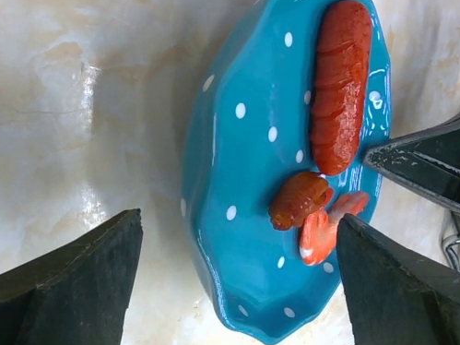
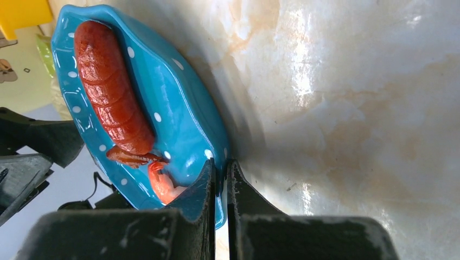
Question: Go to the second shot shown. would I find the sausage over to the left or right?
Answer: Left.

